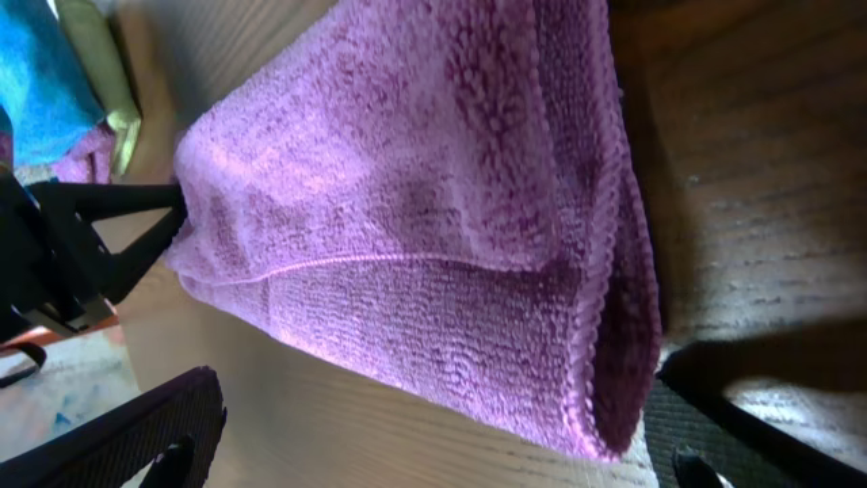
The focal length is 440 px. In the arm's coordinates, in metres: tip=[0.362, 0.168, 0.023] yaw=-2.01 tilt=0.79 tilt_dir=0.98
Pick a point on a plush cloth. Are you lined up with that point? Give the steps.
Plush cloth: pixel (413, 231)
Where the gripper would land if lowered vertically: (442, 394)
Error right in the picture ≈ -0.018 m
Error up in the picture ≈ 0.032 m
Picture right, in the arm's axes = (cos(yaw), sin(yaw)) = (cos(-2.01), sin(-2.01)) = (-0.425, -0.905)
Picture up, in the arm's axes = (-sin(yaw), cos(yaw)) = (0.905, -0.425)
Move = error right · picture right + error up · picture up = -0.018 · (-0.425, -0.905) + 0.032 · (0.905, -0.425) = (0.037, 0.003) m
Goal = tip + move = (0.362, 0.168) + (0.037, 0.003) = (0.399, 0.171) m
Length of the move = √(0.037² + 0.003²) = 0.037 m
Lined up (within 0.02 m)? 0.037 ≥ 0.02, so no
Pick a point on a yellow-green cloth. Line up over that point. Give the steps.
Yellow-green cloth: pixel (83, 21)
Where the gripper would land if lowered vertically: (442, 394)
Error right in the picture ≈ -0.406 m
Error up in the picture ≈ 0.120 m
Picture right, in the arm's axes = (cos(yaw), sin(yaw)) = (cos(-2.01), sin(-2.01)) = (-0.425, -0.905)
Picture up, in the arm's axes = (-sin(yaw), cos(yaw)) = (0.905, -0.425)
Move = error right · picture right + error up · picture up = -0.406 · (-0.425, -0.905) + 0.120 · (0.905, -0.425) = (0.281, 0.316) m
Goal = tip + move = (0.362, 0.168) + (0.281, 0.316) = (0.643, 0.484) m
Length of the move = √(0.281² + 0.316²) = 0.423 m
Lined up before moving (within 0.02 m)? 0.423 ≥ 0.02, so no
